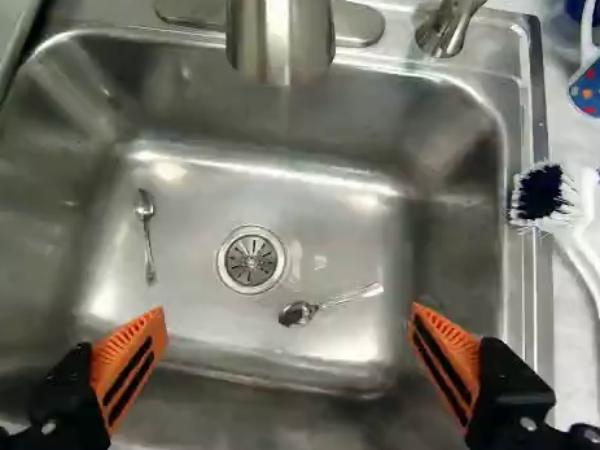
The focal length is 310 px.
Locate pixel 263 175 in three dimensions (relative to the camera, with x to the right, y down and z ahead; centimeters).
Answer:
(-6.3, -8.4, 53.6)

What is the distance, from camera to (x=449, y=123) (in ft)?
1.296

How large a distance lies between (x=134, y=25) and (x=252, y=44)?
1.021 feet

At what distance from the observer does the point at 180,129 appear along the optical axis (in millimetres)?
495

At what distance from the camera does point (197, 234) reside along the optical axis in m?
0.512

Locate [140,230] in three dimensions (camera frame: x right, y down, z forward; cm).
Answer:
(-26.6, 0.9, 50.5)

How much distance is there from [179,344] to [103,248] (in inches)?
7.78

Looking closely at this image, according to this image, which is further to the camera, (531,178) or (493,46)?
(493,46)

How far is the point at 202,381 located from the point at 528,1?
2.068ft

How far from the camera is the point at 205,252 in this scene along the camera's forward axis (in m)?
0.506

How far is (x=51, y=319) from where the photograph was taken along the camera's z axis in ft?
1.348

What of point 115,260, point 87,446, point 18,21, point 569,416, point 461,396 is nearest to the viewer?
point 87,446

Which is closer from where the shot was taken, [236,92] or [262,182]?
[236,92]

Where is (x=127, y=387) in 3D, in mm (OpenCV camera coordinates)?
(-79, 74, 134)

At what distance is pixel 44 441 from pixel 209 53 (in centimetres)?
38.4

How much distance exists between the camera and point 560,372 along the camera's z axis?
10.89 inches

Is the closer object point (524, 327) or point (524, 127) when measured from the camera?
point (524, 327)

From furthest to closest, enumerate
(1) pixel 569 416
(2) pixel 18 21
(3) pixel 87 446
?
(2) pixel 18 21 → (1) pixel 569 416 → (3) pixel 87 446

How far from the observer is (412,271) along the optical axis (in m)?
0.483

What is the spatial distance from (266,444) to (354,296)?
10.21 inches

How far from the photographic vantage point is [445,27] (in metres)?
0.341

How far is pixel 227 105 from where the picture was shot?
1.446 ft

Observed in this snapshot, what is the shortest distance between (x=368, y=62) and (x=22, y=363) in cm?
53.7
